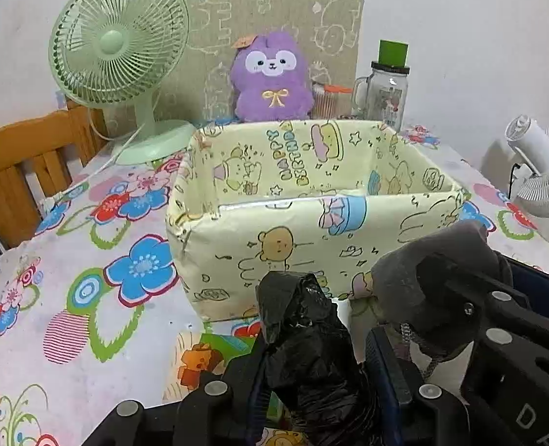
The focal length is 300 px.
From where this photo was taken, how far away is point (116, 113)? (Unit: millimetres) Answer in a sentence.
Looking through the camera, point (116, 113) is about 580 mm away.
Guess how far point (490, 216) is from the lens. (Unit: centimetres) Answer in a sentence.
The depth of point (490, 216) is 31.9 cm.
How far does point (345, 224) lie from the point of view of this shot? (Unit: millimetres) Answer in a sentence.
Relative to the camera, point (345, 224) sits at a depth of 166 mm.
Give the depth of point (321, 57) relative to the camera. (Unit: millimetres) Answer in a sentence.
Point (321, 57) sits 559 mm from the camera.
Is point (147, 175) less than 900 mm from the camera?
Yes.
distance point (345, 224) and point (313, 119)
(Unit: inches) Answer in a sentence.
The segment joining point (345, 224) and point (313, 119) has a length of 18.2 in.
